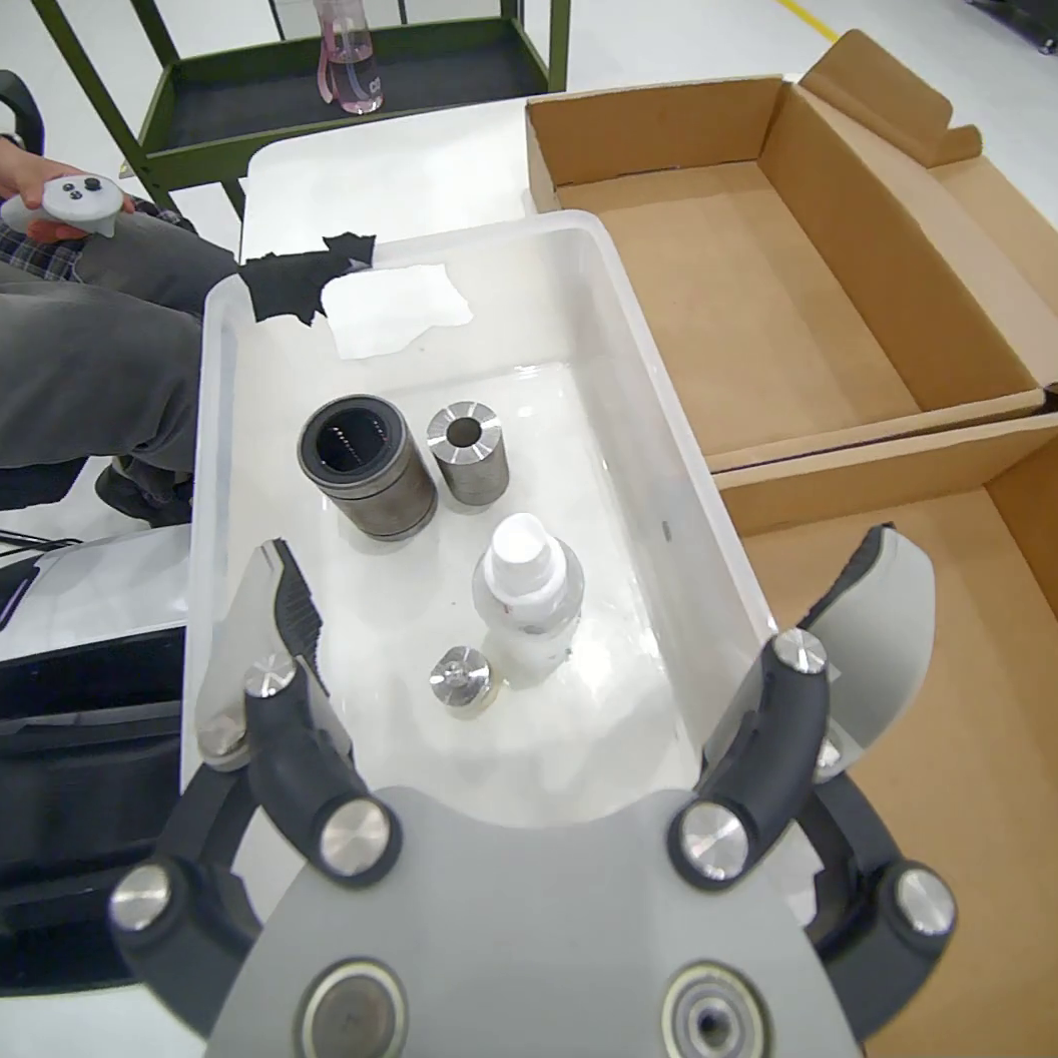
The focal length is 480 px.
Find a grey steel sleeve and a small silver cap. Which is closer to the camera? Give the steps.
Grey steel sleeve: pixel (471, 450), depth ≈ 24.2 cm
Small silver cap: pixel (459, 681), depth ≈ 20.2 cm
Compare the depths: 20.2 < 24.2
Closer to the camera: small silver cap
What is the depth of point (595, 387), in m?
0.297
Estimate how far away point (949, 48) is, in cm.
191.3
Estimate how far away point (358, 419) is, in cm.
23.8
